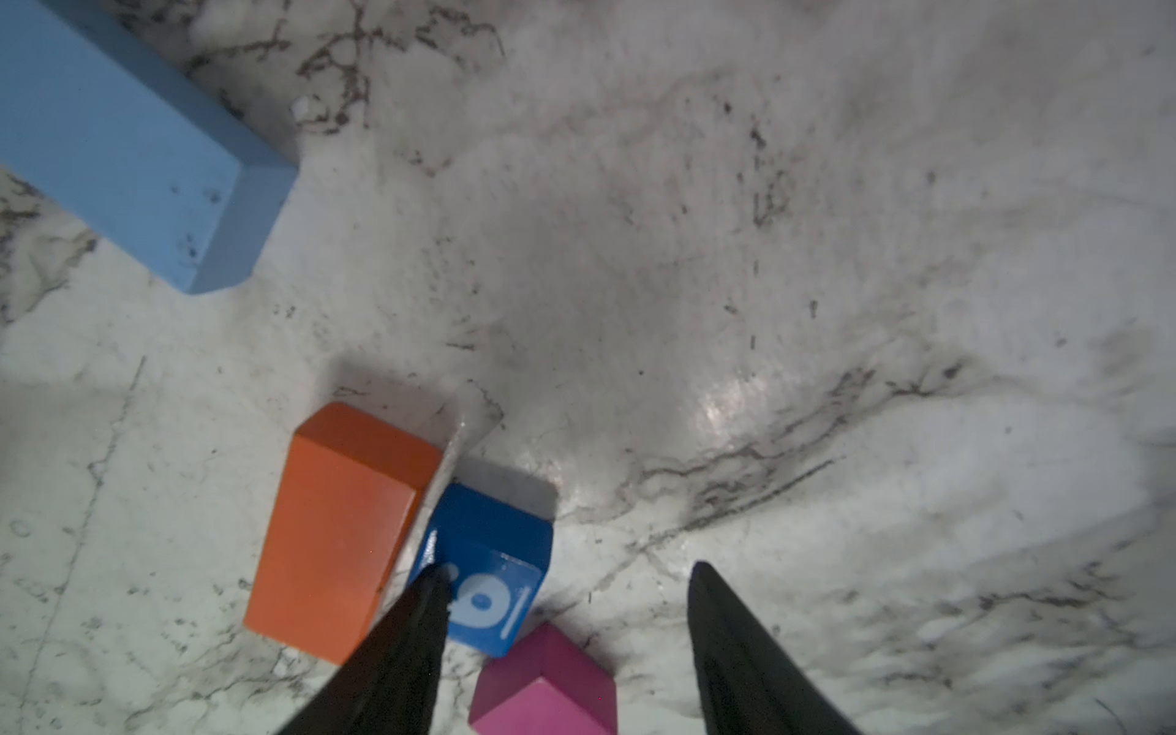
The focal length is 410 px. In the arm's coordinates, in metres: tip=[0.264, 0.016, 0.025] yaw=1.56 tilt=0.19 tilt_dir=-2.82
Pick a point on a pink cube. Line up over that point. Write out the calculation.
Pink cube: at (545, 690)
Going straight down, the gripper lands at: (570, 537)
Gap right in the picture ≈ -0.006 m
Gap up in the picture ≈ -0.033 m
Picture right, in the arm's axes = (cos(yaw), sin(yaw)) = (cos(1.56), sin(1.56)) = (0.011, 1.000)
Picture up, in the arm's axes = (-sin(yaw), cos(yaw)) = (-1.000, 0.011)
Move = gap right · picture right + gap up · picture up = -0.006 · (0.011, 1.000) + (-0.033) · (-1.000, 0.011) = (0.033, -0.006) m
New position = tip + move = (0.264, 0.016) + (0.033, -0.006) = (0.297, 0.010) m
Length of the move = √(0.033² + (-0.006)²) = 0.034 m
Already lined up (within 0.02 m)? 0.034 ≥ 0.02, so no
